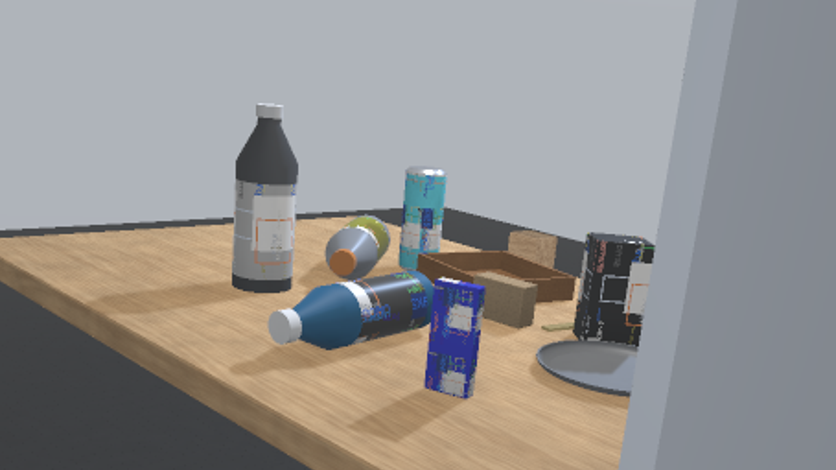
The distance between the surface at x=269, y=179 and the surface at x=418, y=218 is 9.7 in.
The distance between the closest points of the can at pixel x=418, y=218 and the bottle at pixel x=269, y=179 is 7.2 in.
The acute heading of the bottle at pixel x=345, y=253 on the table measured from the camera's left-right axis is 83 deg.
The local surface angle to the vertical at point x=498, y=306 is 0 deg.
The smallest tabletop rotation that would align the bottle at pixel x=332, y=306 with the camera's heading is 39 deg.
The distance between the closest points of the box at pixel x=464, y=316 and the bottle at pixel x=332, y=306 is 3.7 in.
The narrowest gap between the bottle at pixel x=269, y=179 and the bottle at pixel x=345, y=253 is 1.7 in.
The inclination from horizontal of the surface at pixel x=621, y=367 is 0 deg.
